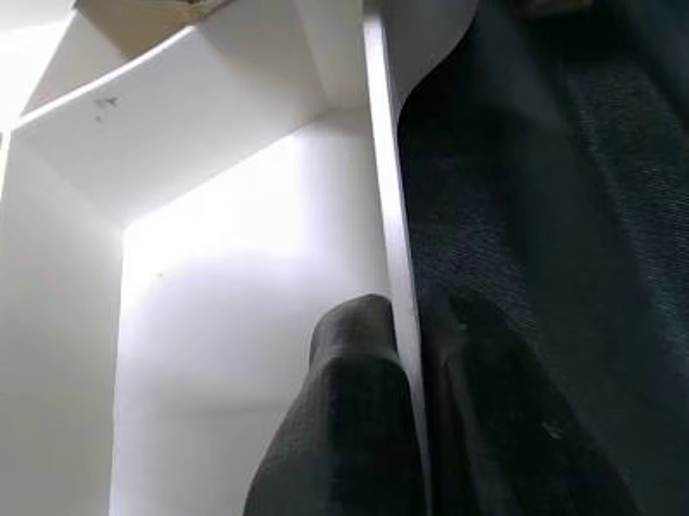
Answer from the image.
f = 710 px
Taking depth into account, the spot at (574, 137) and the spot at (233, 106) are 6.7 cm apart.
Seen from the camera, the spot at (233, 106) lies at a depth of 14.1 cm.
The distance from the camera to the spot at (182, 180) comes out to 15.9 cm.
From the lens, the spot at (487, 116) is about 14.2 cm away.
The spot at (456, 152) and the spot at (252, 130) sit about 4.4 cm from each other.
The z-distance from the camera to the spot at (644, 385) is 11.7 cm.
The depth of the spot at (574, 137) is 13.6 cm.
